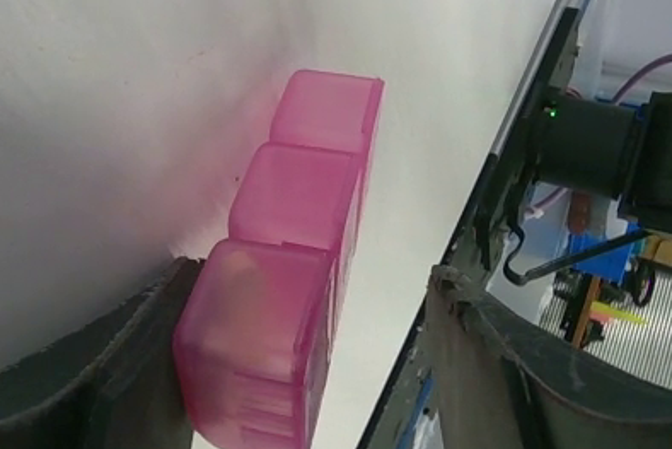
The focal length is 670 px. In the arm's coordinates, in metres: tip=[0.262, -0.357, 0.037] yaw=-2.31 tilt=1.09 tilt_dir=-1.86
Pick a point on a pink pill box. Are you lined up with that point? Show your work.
Pink pill box: pixel (261, 316)
Going straight down, the gripper lands at: (220, 242)
Error right in the picture ≈ -0.032 m (measured parallel to the ground, though from here the point appears right of the landing spot)
Error up in the picture ≈ 0.013 m (measured parallel to the ground, though from here the point appears below the landing spot)
Picture right, in the arm's axes = (cos(yaw), sin(yaw)) = (cos(-2.31), sin(-2.31)) = (-0.674, -0.739)
Picture up, in the arm's axes = (-sin(yaw), cos(yaw)) = (0.739, -0.674)
Move = error right * picture right + error up * picture up = -0.032 * (-0.674, -0.739) + 0.013 * (0.739, -0.674) = (0.031, 0.015) m
New position = tip + move = (0.262, -0.357) + (0.031, 0.015) = (0.293, -0.342) m
Length of the move = sqrt(0.031^2 + 0.015^2) = 0.034 m
Lined up (within 0.02 m)? 0.034 >= 0.02, so no
